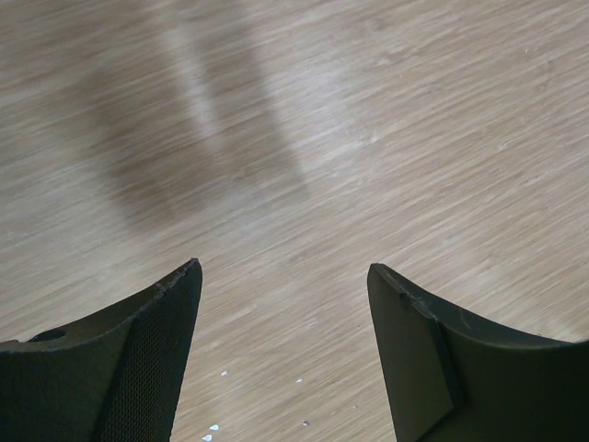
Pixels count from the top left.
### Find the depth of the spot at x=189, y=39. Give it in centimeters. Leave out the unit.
13.9

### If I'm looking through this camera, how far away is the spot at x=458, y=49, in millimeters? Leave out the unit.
185

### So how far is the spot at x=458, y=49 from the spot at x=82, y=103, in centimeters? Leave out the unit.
17.8

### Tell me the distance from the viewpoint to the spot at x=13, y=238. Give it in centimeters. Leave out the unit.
14.7

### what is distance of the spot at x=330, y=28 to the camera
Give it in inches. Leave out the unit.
6.2

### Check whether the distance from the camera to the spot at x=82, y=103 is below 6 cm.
nope

